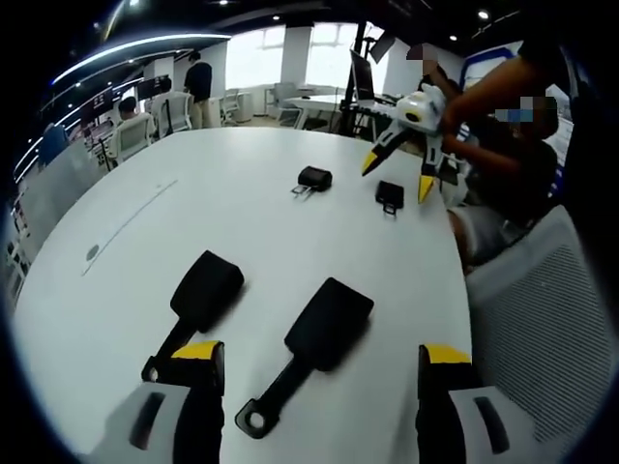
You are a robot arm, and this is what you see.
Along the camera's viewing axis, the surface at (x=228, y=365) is 144 mm out.
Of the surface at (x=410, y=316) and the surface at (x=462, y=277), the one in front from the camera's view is the surface at (x=410, y=316).
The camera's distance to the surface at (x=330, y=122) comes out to 2085 mm.
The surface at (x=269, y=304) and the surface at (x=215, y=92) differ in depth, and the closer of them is the surface at (x=269, y=304).
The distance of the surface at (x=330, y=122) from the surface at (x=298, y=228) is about 2323 mm.
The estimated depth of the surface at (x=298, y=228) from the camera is 270 mm.
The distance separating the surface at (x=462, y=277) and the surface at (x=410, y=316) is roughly 114 mm.
